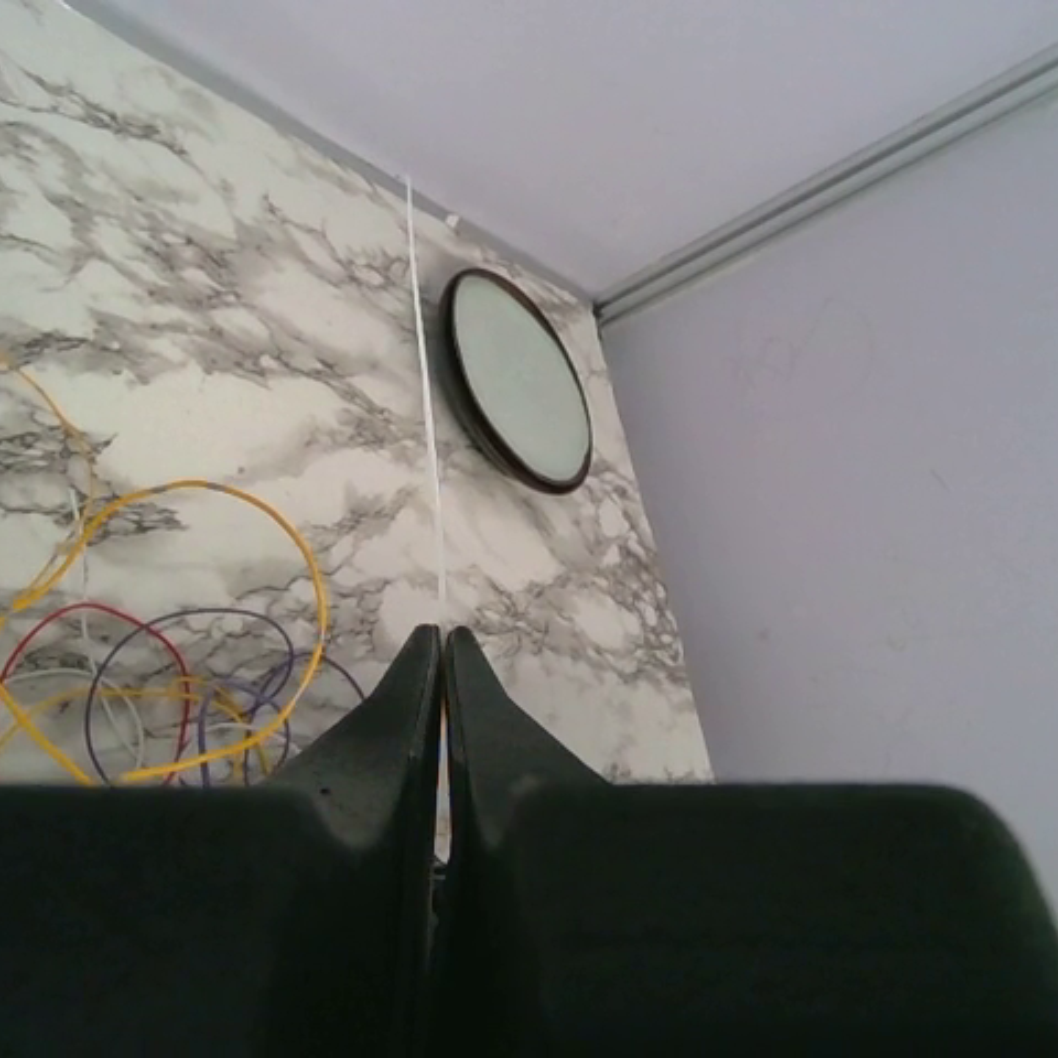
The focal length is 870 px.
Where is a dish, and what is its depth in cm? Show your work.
Location: (521, 380)
Edges: (451, 278), (572, 490)
Apparent span = √((572 − 451)² + (490 − 278)²) = 244 px
True span ≈ 20.0 cm
Distance = focal length × true span / apparent span = 870 × 20.0 / 244 = 71.3 cm
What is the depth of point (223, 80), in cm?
60.6
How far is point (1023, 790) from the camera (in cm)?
73.5
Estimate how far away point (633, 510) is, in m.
0.876
